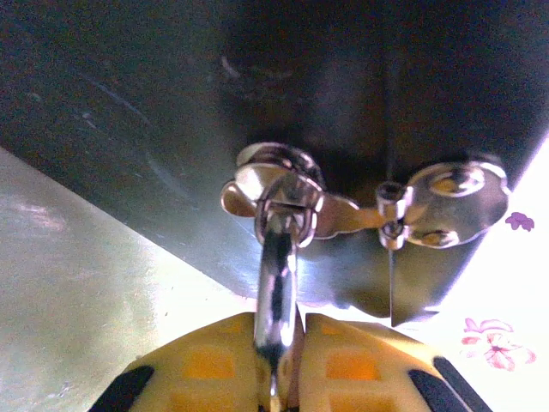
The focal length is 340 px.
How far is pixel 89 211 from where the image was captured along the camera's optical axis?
0.083m

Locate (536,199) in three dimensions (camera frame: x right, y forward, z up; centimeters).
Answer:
(44.1, 56.1, 1.1)

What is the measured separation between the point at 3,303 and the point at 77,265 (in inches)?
0.66

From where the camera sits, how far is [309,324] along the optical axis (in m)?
0.082

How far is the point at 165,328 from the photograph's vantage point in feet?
0.373

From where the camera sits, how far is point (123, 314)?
0.095m

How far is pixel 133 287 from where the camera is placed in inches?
3.89

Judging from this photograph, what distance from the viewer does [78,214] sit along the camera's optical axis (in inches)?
3.17

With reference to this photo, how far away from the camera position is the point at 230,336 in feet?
0.249

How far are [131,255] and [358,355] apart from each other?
67 mm

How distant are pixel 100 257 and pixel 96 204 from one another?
14 millimetres

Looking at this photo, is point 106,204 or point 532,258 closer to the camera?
point 106,204

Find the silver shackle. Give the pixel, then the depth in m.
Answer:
[276,275], 0.060 m

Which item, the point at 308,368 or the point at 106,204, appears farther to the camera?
the point at 106,204

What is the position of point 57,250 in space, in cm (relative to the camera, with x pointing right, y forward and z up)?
(-4.9, 7.6, -1.0)

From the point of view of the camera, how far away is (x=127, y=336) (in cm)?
9.8

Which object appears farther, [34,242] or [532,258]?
[532,258]

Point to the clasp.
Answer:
[287, 196]

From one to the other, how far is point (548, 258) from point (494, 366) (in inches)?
7.84
